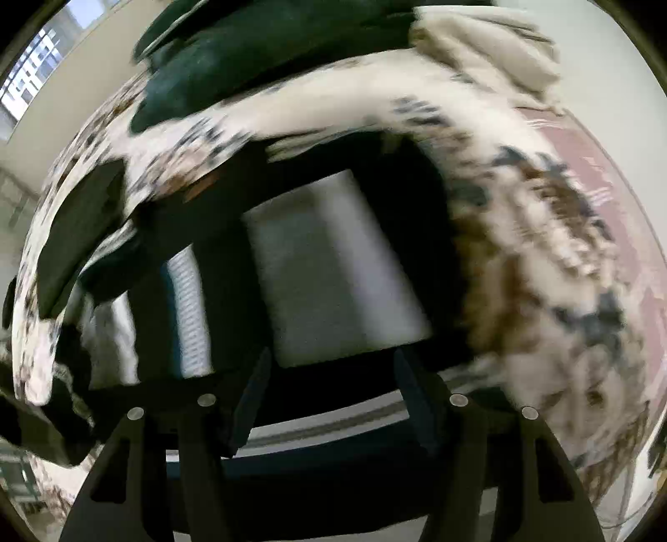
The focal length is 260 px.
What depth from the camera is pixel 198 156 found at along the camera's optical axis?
0.952ft

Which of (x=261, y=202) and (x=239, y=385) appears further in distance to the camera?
(x=261, y=202)

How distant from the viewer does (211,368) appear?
0.638ft

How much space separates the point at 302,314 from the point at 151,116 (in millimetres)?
531

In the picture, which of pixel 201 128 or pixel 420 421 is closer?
pixel 420 421

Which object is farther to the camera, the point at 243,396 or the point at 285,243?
the point at 285,243

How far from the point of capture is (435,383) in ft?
0.261

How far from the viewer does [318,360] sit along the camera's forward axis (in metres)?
0.180

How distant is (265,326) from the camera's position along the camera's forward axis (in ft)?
0.644

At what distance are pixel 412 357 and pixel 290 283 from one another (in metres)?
0.129

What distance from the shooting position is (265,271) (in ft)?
0.695

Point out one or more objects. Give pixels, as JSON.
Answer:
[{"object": "patterned cloth", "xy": [554, 233]}]

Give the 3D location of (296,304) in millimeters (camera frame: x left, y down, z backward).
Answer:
(27, 17, -197)

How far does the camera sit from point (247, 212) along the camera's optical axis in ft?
0.778

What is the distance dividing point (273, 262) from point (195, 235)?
0.107 meters

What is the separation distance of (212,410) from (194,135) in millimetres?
411

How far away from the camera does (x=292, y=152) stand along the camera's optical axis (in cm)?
25.4

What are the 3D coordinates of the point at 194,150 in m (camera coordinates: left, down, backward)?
(0.201, -0.194, -0.298)
